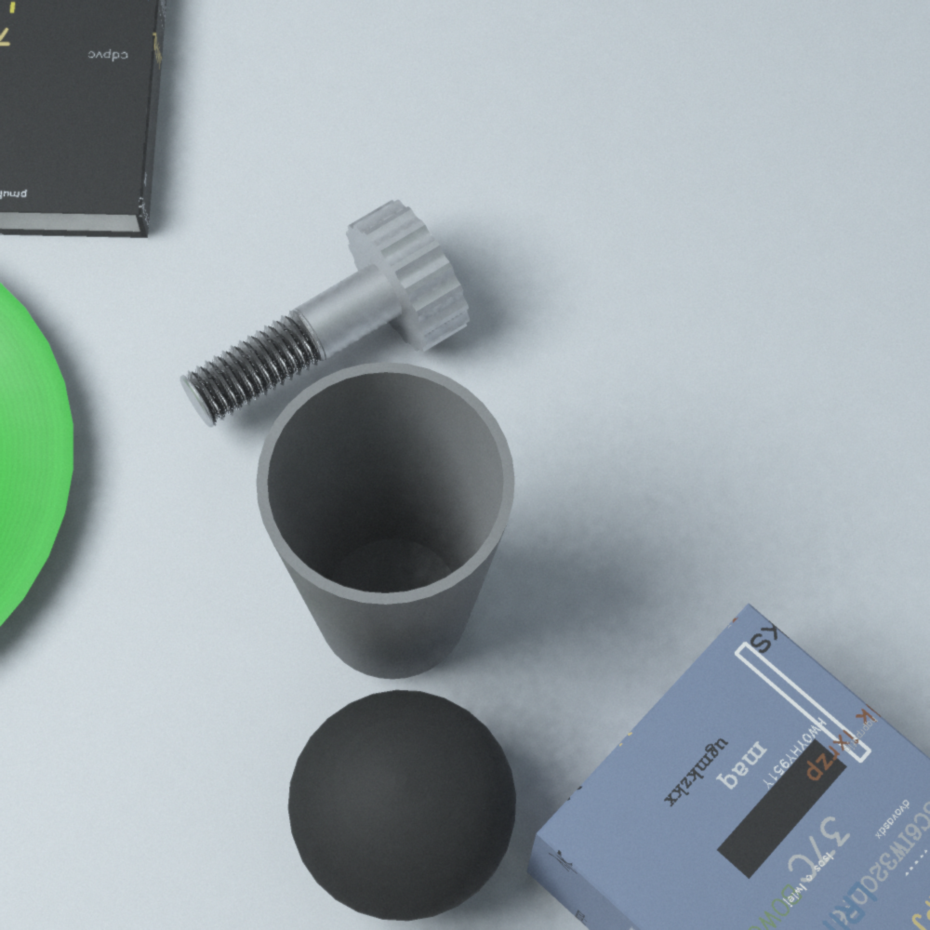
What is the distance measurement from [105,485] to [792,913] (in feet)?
0.86

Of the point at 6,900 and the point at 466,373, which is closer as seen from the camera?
the point at 6,900

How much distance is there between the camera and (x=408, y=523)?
25.54 inches

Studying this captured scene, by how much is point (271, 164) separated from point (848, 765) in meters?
0.29

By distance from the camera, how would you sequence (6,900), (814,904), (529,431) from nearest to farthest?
(814,904)
(6,900)
(529,431)

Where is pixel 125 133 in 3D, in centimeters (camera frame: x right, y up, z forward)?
(-11.6, 11.3, 69.7)

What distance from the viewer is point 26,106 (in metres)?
0.70

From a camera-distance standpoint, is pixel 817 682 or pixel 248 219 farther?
pixel 248 219

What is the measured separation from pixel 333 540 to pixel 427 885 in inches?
4.69

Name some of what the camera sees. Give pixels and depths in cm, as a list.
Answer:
- bolt (343,313): 65.7 cm

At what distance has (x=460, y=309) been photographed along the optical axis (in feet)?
2.17

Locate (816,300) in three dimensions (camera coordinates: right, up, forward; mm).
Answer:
(119, 56, 698)

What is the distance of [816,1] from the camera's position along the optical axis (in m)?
0.74

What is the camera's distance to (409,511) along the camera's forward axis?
2.103 ft

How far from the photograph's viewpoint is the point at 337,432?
1.921 ft

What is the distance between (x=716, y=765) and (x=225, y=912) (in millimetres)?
159

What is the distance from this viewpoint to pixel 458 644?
653 mm

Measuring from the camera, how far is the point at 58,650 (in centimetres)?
65.0
